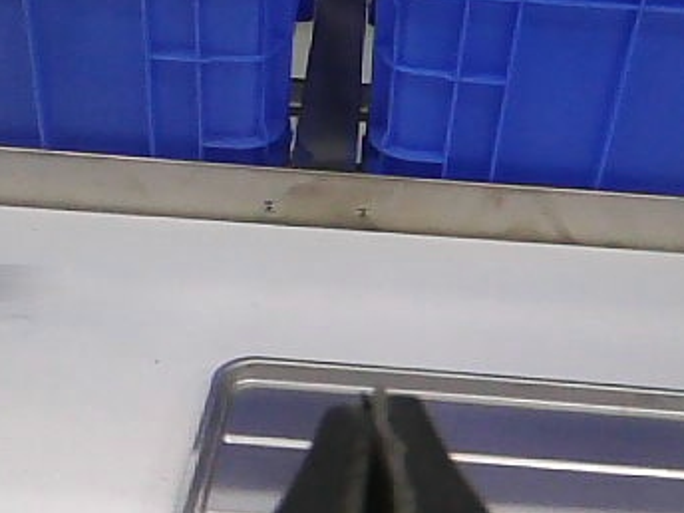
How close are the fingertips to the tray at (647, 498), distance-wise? Approximately 12.2 in.
